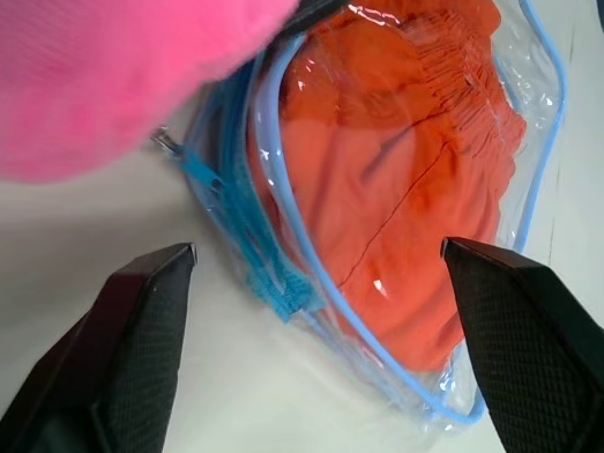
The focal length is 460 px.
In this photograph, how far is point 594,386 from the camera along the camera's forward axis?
0.057 meters

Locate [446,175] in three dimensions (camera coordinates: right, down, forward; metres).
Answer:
(0.063, -0.023, 0.198)

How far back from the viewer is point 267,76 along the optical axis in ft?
0.432

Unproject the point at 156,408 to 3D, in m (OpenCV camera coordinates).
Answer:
(-0.024, 0.030, 0.074)

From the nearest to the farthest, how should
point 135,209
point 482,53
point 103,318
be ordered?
point 103,318
point 135,209
point 482,53

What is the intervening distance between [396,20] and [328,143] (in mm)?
74

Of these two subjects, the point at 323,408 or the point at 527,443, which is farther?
the point at 323,408

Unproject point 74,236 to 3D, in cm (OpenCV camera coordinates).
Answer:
(-5.7, 0.2, 11.4)

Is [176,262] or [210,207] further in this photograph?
[210,207]

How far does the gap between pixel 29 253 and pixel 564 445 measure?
0.111 m

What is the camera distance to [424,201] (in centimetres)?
18.9

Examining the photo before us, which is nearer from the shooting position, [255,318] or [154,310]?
[154,310]

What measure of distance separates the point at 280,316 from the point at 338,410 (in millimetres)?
51

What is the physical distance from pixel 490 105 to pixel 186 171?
0.166 meters

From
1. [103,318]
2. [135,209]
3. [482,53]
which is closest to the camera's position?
[103,318]

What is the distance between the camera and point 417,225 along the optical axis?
0.185 m

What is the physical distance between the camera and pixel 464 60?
0.710 ft

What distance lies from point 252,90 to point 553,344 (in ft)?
0.340

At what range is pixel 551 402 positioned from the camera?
65 millimetres

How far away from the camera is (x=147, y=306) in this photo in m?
0.070

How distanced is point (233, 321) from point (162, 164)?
0.175 feet

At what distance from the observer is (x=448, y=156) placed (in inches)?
7.87

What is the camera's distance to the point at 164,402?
3.12 inches
